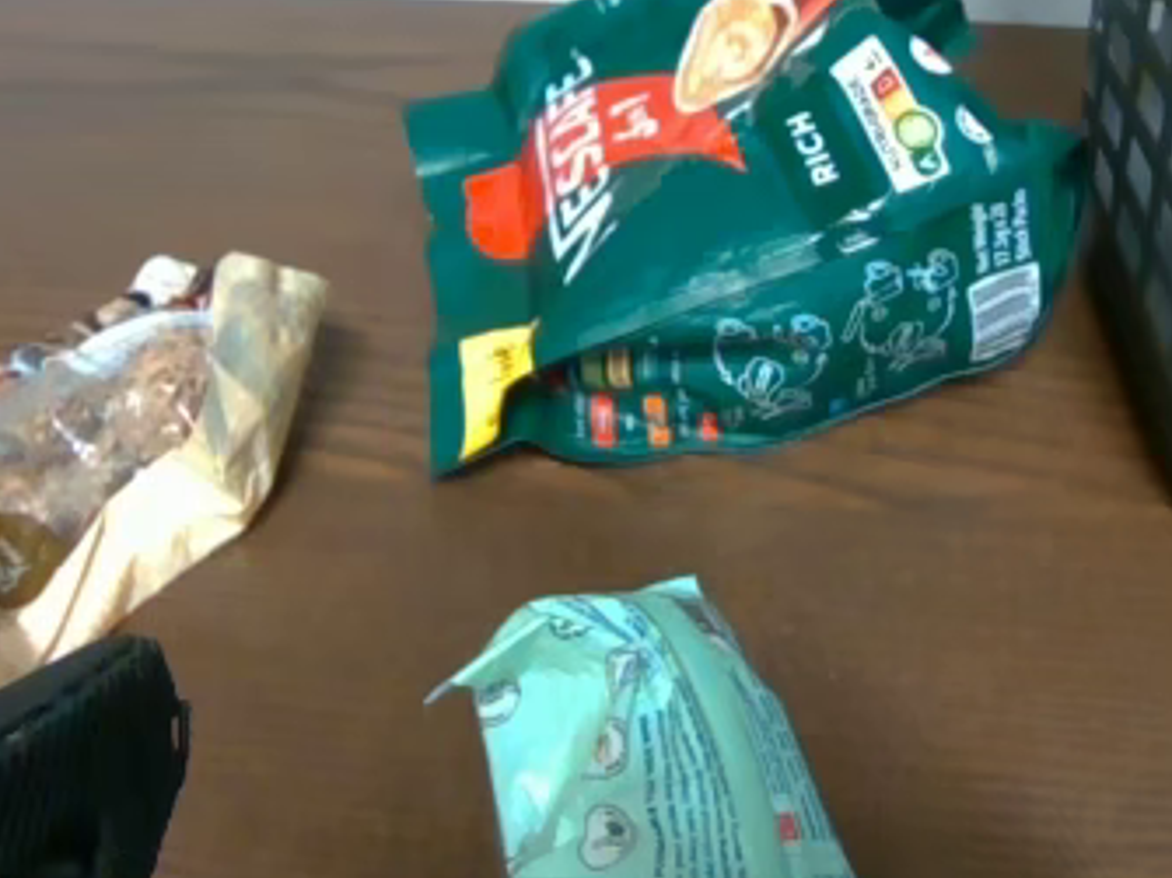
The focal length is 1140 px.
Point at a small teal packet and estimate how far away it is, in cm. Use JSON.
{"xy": [666, 830], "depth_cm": 20.1}
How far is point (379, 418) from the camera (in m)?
0.351
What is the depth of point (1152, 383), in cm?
34.8
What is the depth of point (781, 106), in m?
0.328
